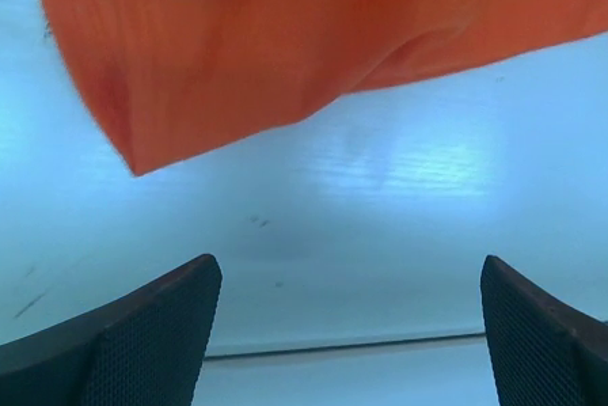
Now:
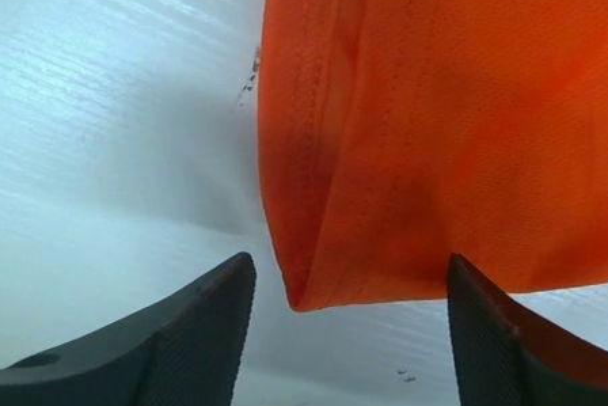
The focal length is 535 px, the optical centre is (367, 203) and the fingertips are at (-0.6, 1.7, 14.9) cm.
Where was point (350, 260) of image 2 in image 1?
[158, 136]
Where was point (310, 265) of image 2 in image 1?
[132, 145]
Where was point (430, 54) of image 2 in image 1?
out of view
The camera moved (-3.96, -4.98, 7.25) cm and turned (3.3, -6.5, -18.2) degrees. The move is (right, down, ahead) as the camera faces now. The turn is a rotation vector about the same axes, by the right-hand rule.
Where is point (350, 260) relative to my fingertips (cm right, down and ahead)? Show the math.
Same point in image 1: (158, 136)
Lens distortion: small
With the camera's turn undone = (158, 136) rotated by (-3.3, 6.5, 18.2) degrees = (251, 118)
Parallax in y = 118 - 260 = -142 px
Pixels from centre = 118 - 203 = -85 px
Depth = (focal length * move down - pixels from centre * move ahead) / parallax = (535 * (-4.98) - (-85) * 7.25) / (-142) = (-2664.3 - (-616.25)) / (-142) = -2048.05 / (-142) = 14.4 cm
Right of the camera = (x - centre x) * depth / focal length = (350 - 367) * 14.4 / 535 = -0.5 cm
Down from the camera = (y - centre y) * depth / focal length = (260 - 203) * 14.4 / 535 = 1.5 cm
Offset = (right, down, depth) - fingertips = (-0.5, 1.5, 14.4) - (-0.6, 1.7, 14.9) = (0.1, -0.2, -0.5) cm
If I closed now, would that point be between the fingertips? yes
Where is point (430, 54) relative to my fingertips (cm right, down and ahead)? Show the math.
Same point in image 1: out of view, so can't triangulate
Depth by eye ~ 13.1 cm
Right of the camera = (x - centre x) * depth / focal length = (430 - 367) * 13.1 / 535 = 1.5 cm
Down from the camera = (y - centre y) * depth / focal length = (54 - 203) * 13.1 / 535 = -3.6 cm
Offset = (right, down, depth) - fingertips = (1.5, -3.6, 13.1) - (-0.6, 1.7, 14.9) = (2.1, -5.3, -1.8) cm
If I closed now, would that point be between the fingertips? no
